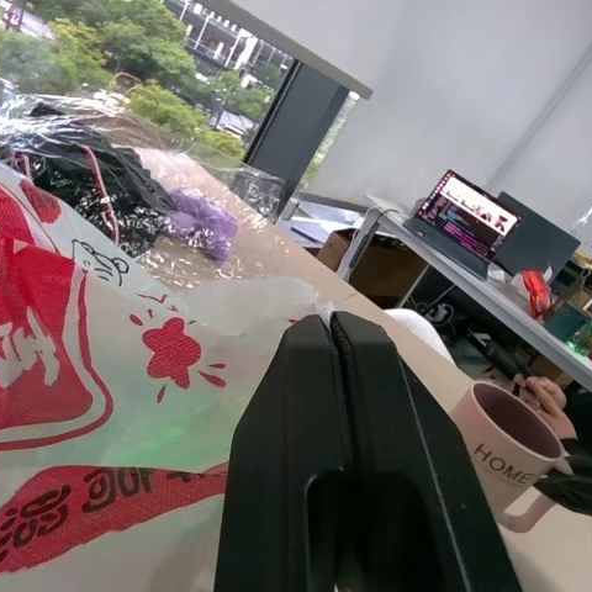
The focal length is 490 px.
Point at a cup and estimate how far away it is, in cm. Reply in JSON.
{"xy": [513, 447], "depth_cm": 32.3}
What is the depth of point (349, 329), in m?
0.084
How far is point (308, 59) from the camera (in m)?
1.139
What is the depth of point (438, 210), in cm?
168.3
